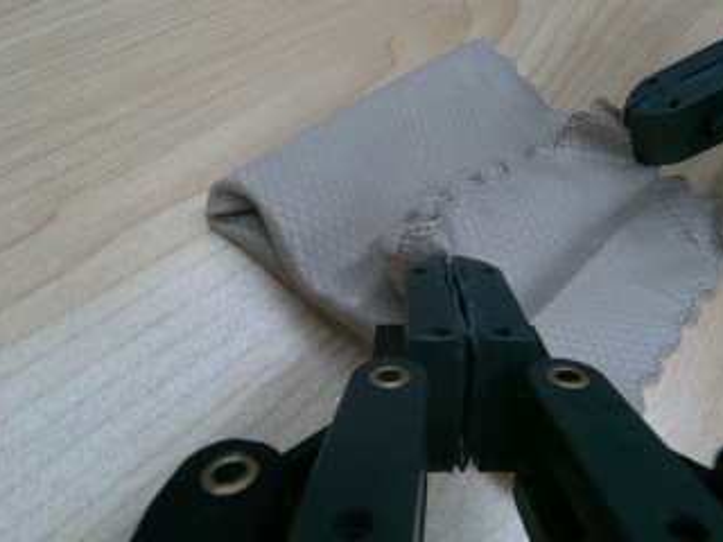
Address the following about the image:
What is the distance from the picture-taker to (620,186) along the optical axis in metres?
0.145

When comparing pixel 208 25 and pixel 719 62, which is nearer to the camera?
pixel 719 62

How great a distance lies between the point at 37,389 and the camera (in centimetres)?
11.2

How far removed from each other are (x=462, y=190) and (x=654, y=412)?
0.076 meters

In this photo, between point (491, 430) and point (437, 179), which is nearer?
point (491, 430)

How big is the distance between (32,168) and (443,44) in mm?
152

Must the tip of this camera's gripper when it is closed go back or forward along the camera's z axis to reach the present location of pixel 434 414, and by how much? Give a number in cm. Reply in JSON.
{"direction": "back", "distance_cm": 3.6}

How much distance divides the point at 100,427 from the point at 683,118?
170 millimetres

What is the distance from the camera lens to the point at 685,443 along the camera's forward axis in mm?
119

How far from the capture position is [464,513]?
0.109 meters

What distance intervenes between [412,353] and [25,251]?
107 millimetres

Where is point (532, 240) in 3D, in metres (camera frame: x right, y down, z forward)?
(0.044, -0.008, 0.122)

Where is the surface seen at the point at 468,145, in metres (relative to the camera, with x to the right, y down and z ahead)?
(0.036, -0.042, 0.161)

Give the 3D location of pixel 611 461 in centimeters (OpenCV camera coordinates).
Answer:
(2.8, 2.1, 5.2)

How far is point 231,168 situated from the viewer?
15.1cm

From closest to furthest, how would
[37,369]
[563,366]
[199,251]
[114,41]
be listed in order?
[563,366] → [37,369] → [199,251] → [114,41]

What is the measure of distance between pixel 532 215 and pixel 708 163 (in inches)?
4.49

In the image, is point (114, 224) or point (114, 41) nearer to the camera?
point (114, 224)

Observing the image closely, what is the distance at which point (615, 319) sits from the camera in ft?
0.429

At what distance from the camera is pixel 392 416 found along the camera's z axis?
6.3cm

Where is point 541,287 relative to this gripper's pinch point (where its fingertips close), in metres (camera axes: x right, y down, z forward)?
(0.027, -0.003, 0.009)

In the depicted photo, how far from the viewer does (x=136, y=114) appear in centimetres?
15.7

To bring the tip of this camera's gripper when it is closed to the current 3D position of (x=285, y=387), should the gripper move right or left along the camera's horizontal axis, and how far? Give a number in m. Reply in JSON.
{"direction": "left", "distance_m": 0.037}

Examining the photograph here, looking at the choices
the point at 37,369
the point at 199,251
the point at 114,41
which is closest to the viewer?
the point at 37,369

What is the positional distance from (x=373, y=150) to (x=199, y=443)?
8.9 centimetres

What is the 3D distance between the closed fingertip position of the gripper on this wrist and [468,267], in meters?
0.017

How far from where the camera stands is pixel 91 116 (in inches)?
6.09
